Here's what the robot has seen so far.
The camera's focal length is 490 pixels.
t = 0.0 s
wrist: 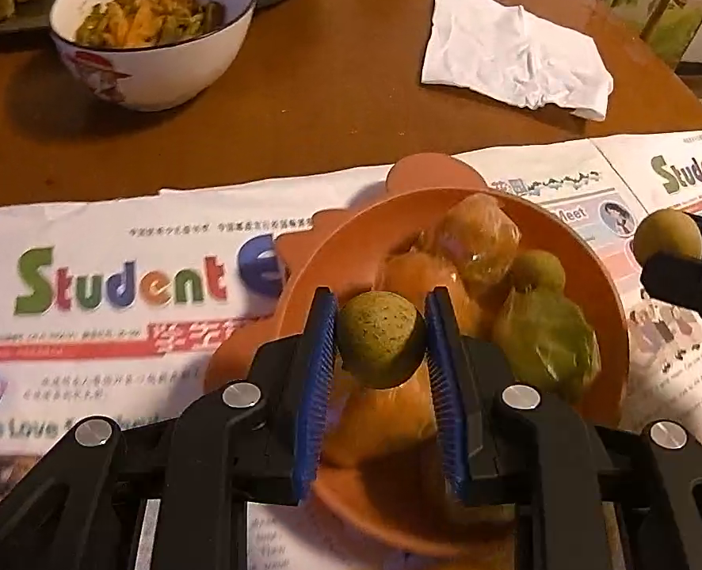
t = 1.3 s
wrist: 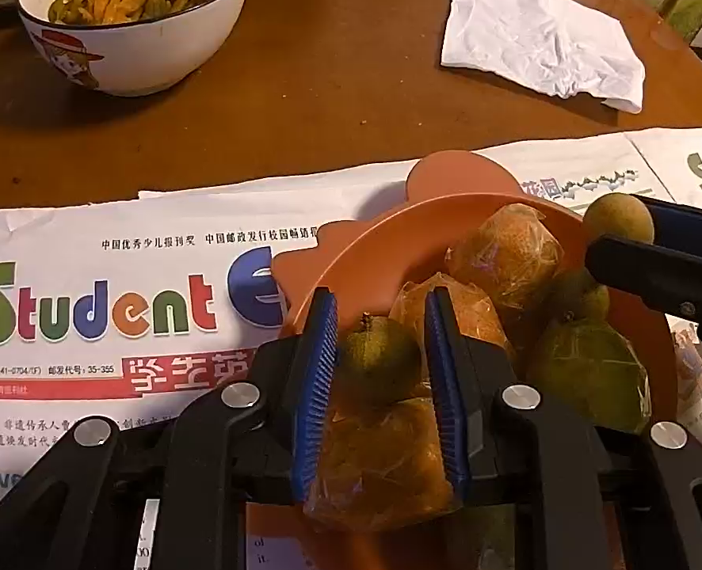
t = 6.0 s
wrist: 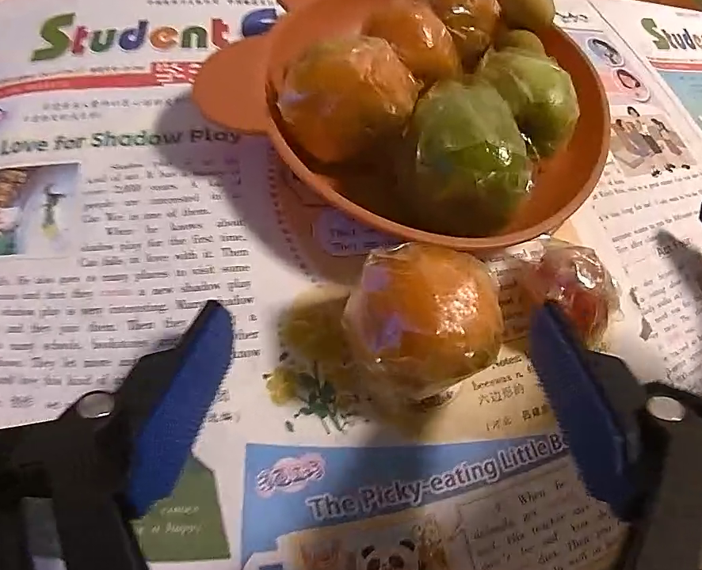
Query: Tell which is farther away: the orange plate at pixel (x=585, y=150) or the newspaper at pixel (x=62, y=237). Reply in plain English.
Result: Between the orange plate at pixel (x=585, y=150) and the newspaper at pixel (x=62, y=237), the more distant from the lens is the orange plate.
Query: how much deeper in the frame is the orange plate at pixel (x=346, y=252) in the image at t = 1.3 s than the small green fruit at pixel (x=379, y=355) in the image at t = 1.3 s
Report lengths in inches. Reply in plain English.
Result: Relative to the camera, the orange plate at pixel (x=346, y=252) in the image at t = 1.3 s is deeper than the small green fruit at pixel (x=379, y=355) in the image at t = 1.3 s by 1.2 in.
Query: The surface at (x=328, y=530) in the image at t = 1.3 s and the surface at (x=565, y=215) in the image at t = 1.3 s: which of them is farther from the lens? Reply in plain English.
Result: As for the surface at (x=328, y=530) in the image at t = 1.3 s and the surface at (x=565, y=215) in the image at t = 1.3 s, the farther away is the surface at (x=565, y=215) in the image at t = 1.3 s.
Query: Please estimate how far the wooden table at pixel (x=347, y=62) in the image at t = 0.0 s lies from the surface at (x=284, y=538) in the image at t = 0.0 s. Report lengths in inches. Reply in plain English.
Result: From the wooden table at pixel (x=347, y=62) in the image at t = 0.0 s to the surface at (x=284, y=538) in the image at t = 0.0 s it is 10.7 in.
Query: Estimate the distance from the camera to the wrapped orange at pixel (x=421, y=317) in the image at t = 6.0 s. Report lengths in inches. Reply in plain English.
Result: The photo places the wrapped orange at pixel (x=421, y=317) in the image at t = 6.0 s at a depth of 4.4 in.
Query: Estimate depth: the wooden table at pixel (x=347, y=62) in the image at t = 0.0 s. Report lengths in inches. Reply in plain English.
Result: Along the camera's viewing axis, the wooden table at pixel (x=347, y=62) in the image at t = 0.0 s is 11.6 in out.
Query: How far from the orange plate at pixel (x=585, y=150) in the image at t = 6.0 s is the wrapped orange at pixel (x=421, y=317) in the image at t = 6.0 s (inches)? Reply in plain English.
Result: The distance from the wrapped orange at pixel (x=421, y=317) in the image at t = 6.0 s to the orange plate at pixel (x=585, y=150) in the image at t = 6.0 s is 4.4 in.
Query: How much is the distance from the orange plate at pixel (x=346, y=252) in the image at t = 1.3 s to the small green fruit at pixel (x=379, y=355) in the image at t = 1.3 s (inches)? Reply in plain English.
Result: The Euclidean distance from the orange plate at pixel (x=346, y=252) in the image at t = 1.3 s to the small green fruit at pixel (x=379, y=355) in the image at t = 1.3 s measures 1.7 in.
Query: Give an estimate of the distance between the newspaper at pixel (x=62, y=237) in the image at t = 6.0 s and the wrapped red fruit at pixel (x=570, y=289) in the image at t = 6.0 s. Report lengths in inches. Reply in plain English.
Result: The real-world distance between the newspaper at pixel (x=62, y=237) in the image at t = 6.0 s and the wrapped red fruit at pixel (x=570, y=289) in the image at t = 6.0 s is approximately 6.3 in.
